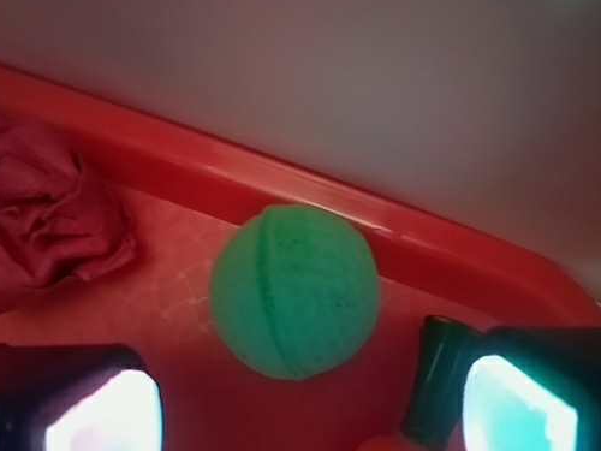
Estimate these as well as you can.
[request] Guess how far the green ball at column 296, row 291 is from the lens. [millimeters] Just the number.
[reply] 83
[request] How distant is the dark red scrunchie at column 13, row 214 from the green ball at column 296, row 291 in millimeters? Just the number.
[reply] 71
[request] Please tell me whether the spot at column 164, row 255 or the spot at column 101, row 213 is farther from the camera.
[reply] spot at column 164, row 255
